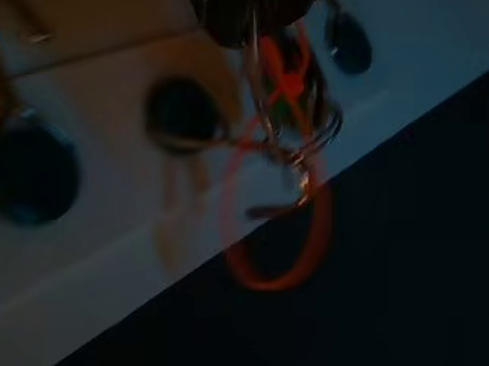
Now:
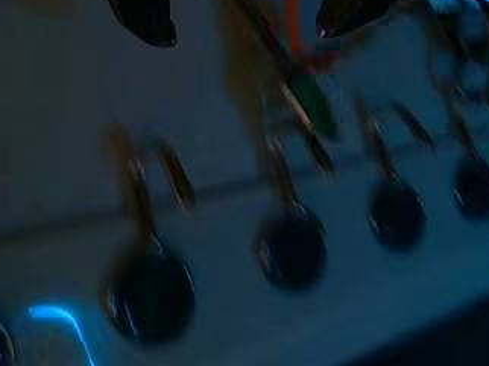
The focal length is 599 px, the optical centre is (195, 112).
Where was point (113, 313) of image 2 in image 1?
out of view
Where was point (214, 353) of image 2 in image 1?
[117, 230]
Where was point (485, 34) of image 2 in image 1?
out of view
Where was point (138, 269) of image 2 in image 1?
[7, 145]
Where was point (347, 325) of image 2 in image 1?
[253, 187]
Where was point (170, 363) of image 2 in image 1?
[68, 247]
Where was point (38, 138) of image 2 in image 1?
out of view
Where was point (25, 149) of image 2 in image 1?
out of view
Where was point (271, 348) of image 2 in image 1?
[178, 218]
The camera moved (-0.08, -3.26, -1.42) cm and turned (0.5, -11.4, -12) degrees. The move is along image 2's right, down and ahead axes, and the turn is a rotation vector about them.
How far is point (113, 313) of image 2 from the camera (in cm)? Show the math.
In image 1: out of view, so can't triangulate
Estimated depth ≈ 12.8 cm
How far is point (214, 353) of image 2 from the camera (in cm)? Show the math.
In image 1: (117, 230)
Lens distortion: small
Corrected for the turn = (117, 230) rotated by (-0.5, 11.4, 12) degrees = (213, 228)
Disparity in y = 228 − 353 = -125 px
Pixels from centre = 228 − 112 = 116 px
Depth = (focal length × move down − pixels from centre × move ahead) ÷ disparity = (599 × (-3.26) − 116 × (-1.42)) ÷ (-125) = (-1952.74 − (-164.72)) ÷ (-125) = -1788.02 ÷ (-125) = 14.3 cm
